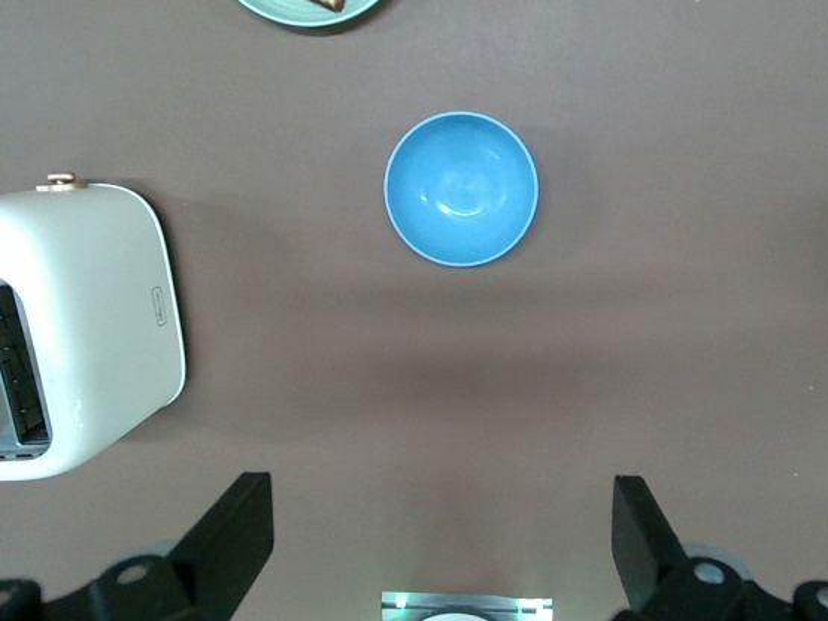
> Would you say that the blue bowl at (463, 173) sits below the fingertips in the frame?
No.
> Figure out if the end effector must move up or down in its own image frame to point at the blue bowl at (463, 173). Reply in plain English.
Up, toward the blue bowl at (463, 173).
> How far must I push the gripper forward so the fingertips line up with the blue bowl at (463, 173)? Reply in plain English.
Close to 0.387 metres.
